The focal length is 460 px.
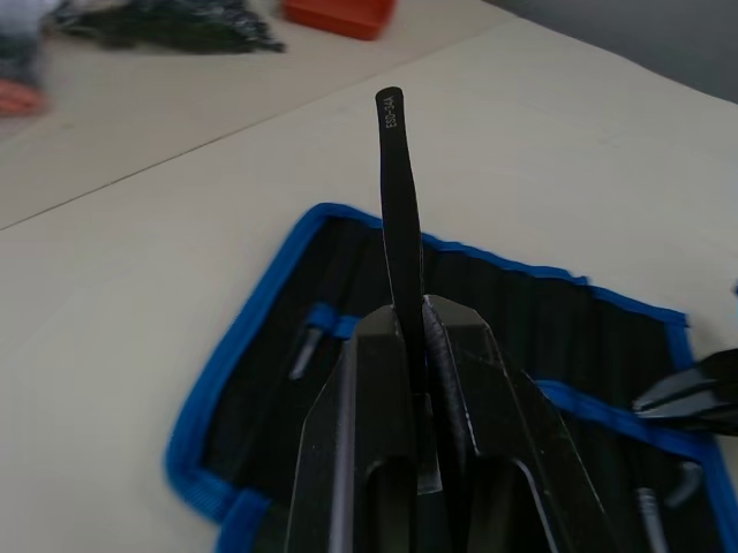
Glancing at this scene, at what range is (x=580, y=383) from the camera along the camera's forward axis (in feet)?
0.647

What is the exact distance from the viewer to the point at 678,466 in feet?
0.585

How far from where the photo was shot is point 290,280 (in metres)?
0.197

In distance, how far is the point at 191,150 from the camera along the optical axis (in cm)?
25.9

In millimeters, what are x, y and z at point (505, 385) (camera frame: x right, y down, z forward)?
(19, 16, 64)

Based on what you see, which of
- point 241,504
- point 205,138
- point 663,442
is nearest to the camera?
point 241,504

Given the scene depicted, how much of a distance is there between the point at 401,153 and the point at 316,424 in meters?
0.066

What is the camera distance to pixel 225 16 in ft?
1.093

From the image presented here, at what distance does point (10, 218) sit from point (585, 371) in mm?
264

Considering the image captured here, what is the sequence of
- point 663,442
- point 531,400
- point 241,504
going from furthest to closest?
1. point 663,442
2. point 241,504
3. point 531,400

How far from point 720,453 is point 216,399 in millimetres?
202

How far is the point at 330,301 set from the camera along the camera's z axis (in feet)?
0.636

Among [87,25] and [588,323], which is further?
[87,25]

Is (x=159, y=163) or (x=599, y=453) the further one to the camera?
(x=159, y=163)

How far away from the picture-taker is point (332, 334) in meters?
0.182

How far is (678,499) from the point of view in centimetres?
16.9

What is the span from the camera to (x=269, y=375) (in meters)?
0.164

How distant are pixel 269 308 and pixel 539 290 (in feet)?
0.439

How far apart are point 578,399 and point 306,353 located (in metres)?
0.117

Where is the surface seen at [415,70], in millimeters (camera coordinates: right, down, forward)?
(40, -178, 396)

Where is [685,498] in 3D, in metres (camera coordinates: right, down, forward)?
(0.120, 0.085, 0.170)

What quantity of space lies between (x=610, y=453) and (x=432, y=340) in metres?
0.142

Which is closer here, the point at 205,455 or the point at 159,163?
the point at 205,455
